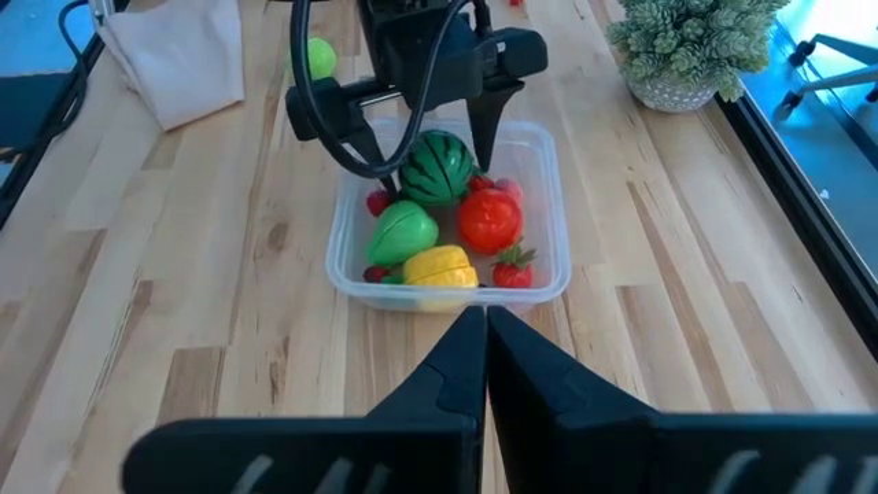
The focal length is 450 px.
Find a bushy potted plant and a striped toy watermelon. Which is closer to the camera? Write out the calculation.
Bushy potted plant: pixel (685, 50), depth ≈ 40.3 cm
Striped toy watermelon: pixel (438, 163), depth ≈ 34.7 cm
Comparison: 34.7 < 40.3
Answer: striped toy watermelon
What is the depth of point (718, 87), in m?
0.426
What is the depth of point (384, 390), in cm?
32.4
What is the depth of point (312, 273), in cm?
37.7
